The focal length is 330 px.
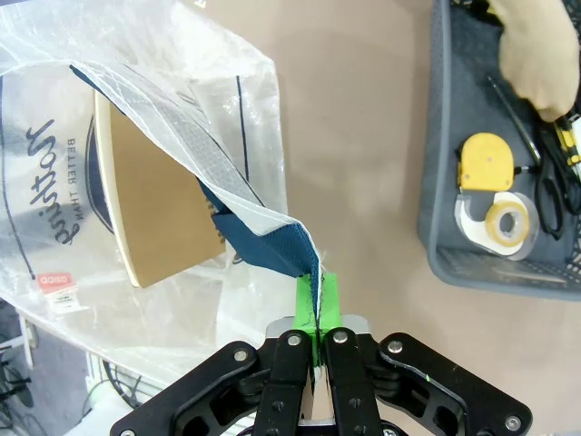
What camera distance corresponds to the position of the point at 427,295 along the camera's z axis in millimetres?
343

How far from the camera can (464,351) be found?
336 mm

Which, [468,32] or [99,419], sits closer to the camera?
[468,32]

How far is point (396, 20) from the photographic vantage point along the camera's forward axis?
33.2 cm

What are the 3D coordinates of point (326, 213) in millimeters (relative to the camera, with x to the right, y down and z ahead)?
(39, -11, 360)

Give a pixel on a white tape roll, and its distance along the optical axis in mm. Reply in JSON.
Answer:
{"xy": [505, 222], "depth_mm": 321}

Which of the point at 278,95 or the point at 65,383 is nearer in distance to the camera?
the point at 278,95

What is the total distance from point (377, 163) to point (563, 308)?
312 millimetres

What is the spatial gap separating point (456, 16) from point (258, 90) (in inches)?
10.48

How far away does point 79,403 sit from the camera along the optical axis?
1.768 metres

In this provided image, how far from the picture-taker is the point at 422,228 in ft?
1.049

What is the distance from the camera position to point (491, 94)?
312mm

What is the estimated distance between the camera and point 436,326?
1.121ft

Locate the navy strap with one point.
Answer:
(272,244)

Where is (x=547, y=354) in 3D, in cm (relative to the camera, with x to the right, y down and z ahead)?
(33.9, 17.3, 31.3)

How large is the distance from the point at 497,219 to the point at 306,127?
0.787 feet

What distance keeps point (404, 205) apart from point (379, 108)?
0.368 ft

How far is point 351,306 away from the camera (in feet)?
1.179

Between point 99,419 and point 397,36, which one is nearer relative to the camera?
point 397,36
